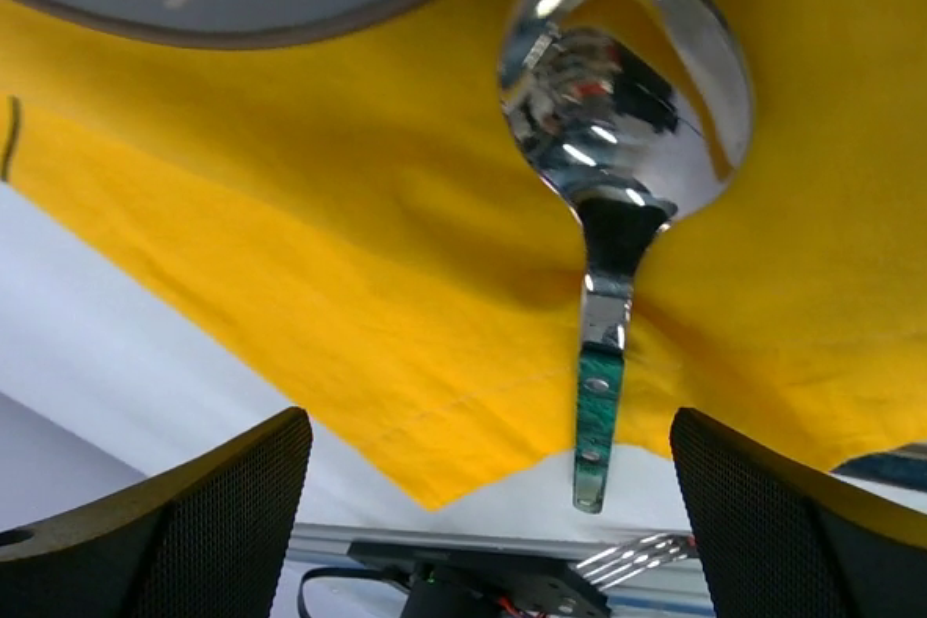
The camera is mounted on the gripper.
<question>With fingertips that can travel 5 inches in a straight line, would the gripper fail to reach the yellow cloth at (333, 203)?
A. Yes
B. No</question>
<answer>B.</answer>
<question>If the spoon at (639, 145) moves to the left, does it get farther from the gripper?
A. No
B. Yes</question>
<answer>A.</answer>
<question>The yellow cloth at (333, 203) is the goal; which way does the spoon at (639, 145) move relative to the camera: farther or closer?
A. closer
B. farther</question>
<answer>B.</answer>
